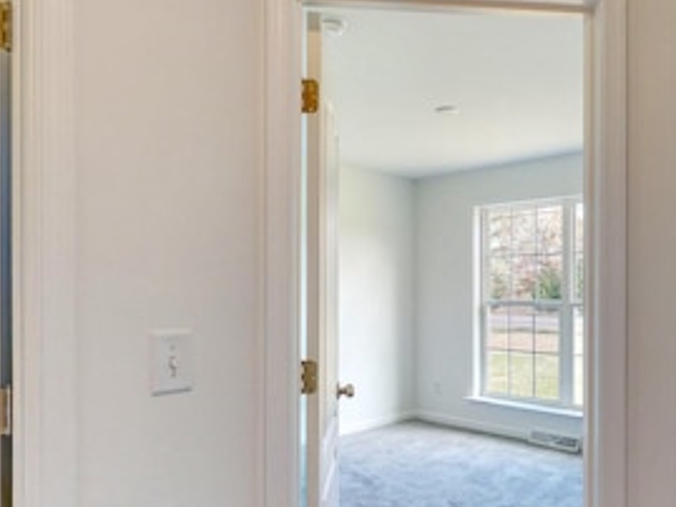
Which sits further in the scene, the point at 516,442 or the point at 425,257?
the point at 425,257

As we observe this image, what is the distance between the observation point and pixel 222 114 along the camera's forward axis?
1382 mm

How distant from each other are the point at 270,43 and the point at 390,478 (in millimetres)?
3391

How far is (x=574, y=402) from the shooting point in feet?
15.4

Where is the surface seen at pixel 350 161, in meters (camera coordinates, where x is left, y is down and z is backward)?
(-0.16, -0.76, -5.24)

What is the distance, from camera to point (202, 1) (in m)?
1.37

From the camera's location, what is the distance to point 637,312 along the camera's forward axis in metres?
1.37

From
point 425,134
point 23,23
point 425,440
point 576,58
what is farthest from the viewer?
point 425,440

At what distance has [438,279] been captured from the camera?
18.8ft

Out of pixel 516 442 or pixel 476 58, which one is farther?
pixel 516 442

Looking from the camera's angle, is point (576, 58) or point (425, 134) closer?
point (576, 58)

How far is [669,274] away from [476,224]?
4.14 metres

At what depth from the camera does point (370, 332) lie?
5570mm

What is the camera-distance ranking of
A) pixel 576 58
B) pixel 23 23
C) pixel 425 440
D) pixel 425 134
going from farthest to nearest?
pixel 425 440, pixel 425 134, pixel 576 58, pixel 23 23

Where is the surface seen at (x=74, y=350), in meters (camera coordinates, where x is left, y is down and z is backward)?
(0.46, 0.18, -1.18)

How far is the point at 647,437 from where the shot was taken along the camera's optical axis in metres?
1.35

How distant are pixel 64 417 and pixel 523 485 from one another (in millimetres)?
3385

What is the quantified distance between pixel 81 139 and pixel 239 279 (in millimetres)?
399

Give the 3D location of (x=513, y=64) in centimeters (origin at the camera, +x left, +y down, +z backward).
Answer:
(-87, -91, -287)

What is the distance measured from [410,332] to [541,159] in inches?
82.7

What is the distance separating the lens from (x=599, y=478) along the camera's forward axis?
1.38m

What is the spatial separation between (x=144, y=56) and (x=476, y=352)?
4597 mm

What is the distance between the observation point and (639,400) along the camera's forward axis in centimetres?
136
